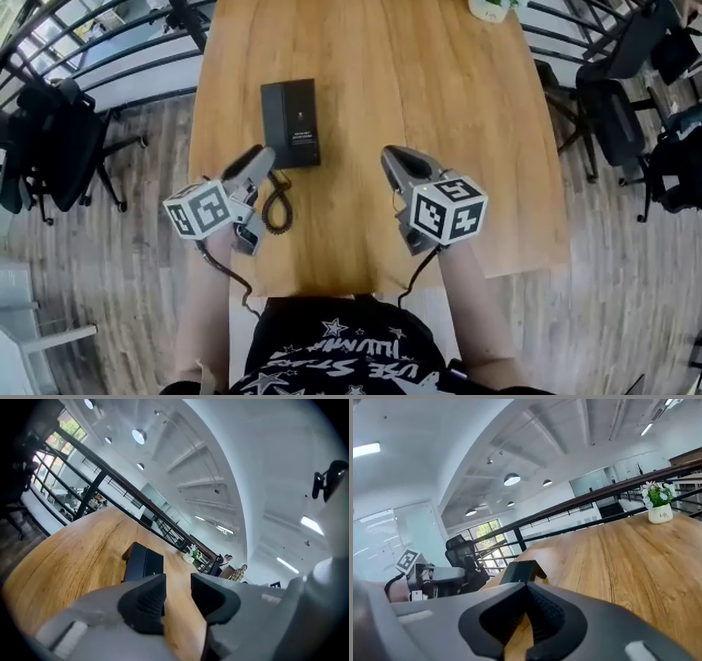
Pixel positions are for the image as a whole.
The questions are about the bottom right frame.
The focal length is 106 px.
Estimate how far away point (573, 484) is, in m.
5.374
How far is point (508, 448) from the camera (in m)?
3.256
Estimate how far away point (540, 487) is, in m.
5.917
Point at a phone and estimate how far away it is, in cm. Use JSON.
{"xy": [522, 571], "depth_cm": 33.4}
